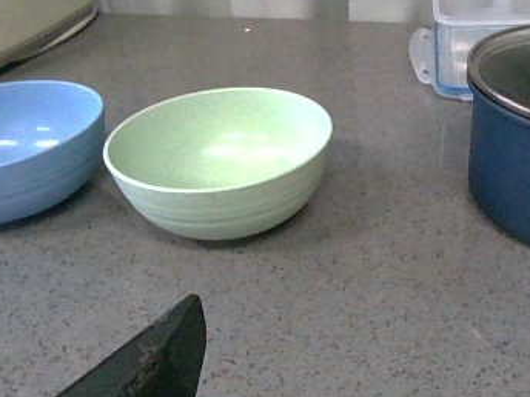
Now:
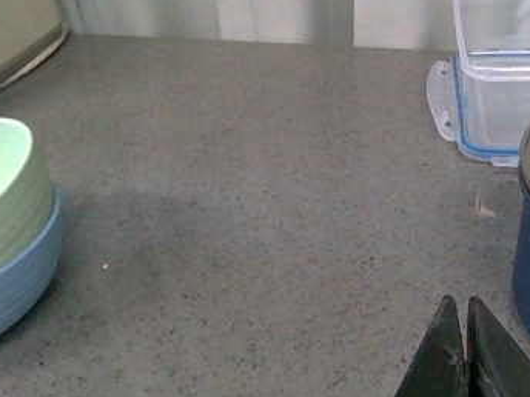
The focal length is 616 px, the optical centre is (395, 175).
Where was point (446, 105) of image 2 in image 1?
[424, 58]
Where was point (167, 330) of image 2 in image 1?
hidden
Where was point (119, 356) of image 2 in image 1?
[150, 222]
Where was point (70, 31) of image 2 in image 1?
[99, 10]
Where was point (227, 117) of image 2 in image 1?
[237, 72]
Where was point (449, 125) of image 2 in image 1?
[426, 72]
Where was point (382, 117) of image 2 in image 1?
[371, 71]
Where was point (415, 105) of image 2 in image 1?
[399, 62]
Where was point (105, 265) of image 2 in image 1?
hidden
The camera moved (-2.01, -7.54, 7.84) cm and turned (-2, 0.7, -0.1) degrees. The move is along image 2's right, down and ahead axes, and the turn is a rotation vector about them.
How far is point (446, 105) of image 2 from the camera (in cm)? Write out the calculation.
Match in image 1: (424, 58)
Lens distortion: small
Corrected for the turn = (424, 58) rotated by (2, -0.7, 0.1) degrees = (417, 36)
Parallax in y = 36 - 105 = -69 px
Pixels from centre = 36 - 175 = -139 px
Depth = (focal length · move down - pixels from centre · move ahead) / parallax = (616 · (-7.54) - (-139) · 7.84) / (-69) = (-4644.64 - (-1089.76)) / (-69) = -3554.88 / (-69) = 51.5 cm
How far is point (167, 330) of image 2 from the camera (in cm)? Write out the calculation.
Match in image 1: hidden, so can't triangulate
Depth ≈ 32.3 cm
